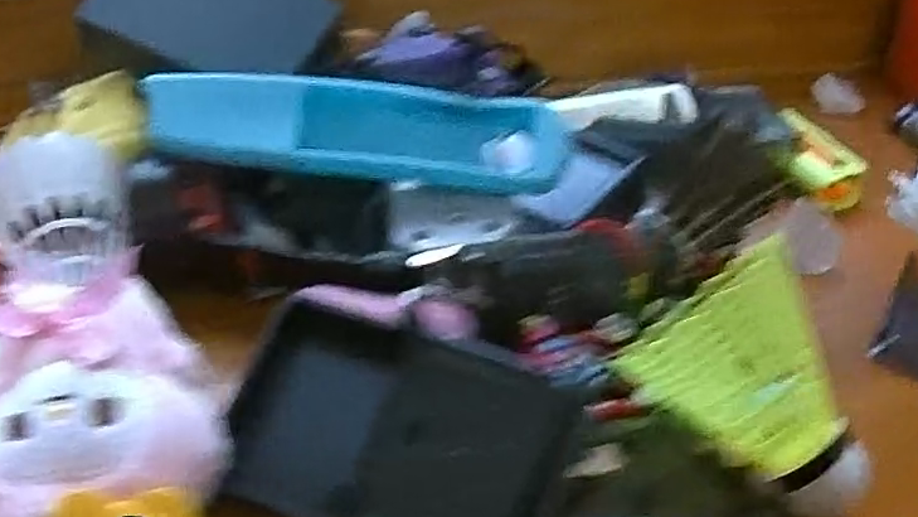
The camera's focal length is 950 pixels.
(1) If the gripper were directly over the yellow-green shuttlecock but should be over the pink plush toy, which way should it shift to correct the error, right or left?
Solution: Left
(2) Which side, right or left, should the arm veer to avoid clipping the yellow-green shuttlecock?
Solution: Left
